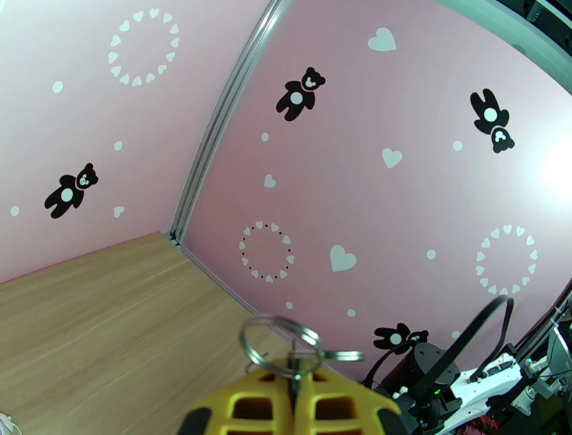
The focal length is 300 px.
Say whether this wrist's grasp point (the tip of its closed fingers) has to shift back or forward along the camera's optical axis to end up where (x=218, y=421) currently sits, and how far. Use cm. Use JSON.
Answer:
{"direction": "back", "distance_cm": 3.4}

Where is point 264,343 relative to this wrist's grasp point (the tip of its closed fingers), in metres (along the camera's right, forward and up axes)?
(-0.074, 0.610, -0.244)

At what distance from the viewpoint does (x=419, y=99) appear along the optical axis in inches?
23.42

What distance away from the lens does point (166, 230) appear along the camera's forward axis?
90.0cm

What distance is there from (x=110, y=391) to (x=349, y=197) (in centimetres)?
66.4

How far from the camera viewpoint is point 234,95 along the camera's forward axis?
2.522ft

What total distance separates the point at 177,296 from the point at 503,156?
841 millimetres

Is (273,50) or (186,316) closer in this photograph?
(186,316)

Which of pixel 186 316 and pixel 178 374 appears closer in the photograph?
pixel 178 374

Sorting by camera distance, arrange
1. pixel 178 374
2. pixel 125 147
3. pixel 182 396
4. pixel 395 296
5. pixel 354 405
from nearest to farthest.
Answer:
pixel 354 405 < pixel 182 396 < pixel 178 374 < pixel 125 147 < pixel 395 296

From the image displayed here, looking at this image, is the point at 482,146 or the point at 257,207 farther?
the point at 257,207

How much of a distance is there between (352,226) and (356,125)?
240mm

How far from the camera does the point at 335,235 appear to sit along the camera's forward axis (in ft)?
2.405

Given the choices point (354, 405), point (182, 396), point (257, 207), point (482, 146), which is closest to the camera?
point (354, 405)

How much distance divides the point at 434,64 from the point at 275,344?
0.780 m

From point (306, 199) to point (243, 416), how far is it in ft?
2.258

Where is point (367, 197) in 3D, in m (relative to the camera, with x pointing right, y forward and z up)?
(0.170, 0.686, 0.062)

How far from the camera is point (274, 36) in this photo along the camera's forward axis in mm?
708

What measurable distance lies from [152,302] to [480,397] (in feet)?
2.255

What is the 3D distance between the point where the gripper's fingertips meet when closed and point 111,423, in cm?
48.5

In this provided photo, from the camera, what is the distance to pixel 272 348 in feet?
2.272

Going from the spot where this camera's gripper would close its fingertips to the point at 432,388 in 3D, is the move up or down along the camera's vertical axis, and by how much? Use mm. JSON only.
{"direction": "down", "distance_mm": 108}

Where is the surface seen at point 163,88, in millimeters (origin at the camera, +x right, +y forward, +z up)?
(-301, 587, 313)

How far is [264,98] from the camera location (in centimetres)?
75.1

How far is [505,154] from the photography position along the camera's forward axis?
0.527 meters

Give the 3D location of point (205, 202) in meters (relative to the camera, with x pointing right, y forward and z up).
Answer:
(-0.267, 0.882, 0.066)

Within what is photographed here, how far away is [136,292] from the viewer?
62.2 centimetres
